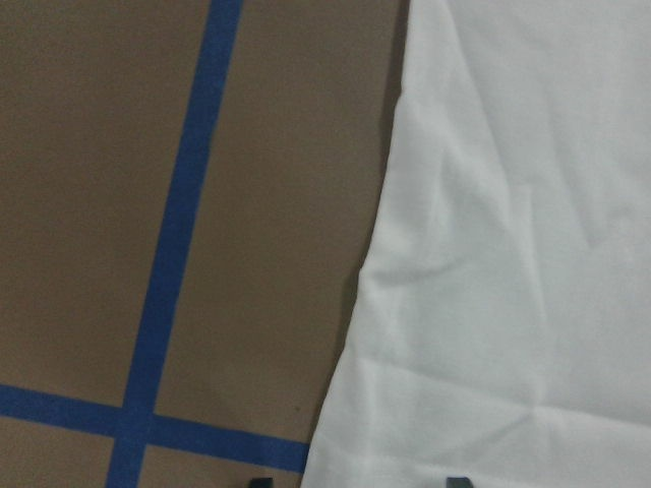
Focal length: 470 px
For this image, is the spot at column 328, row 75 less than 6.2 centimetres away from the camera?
nope

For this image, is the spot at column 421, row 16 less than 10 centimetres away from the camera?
nope

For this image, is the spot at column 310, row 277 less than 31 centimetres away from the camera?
yep

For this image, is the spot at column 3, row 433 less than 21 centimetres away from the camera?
yep

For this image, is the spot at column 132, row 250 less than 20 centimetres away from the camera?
yep

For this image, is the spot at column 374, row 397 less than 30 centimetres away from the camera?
yep

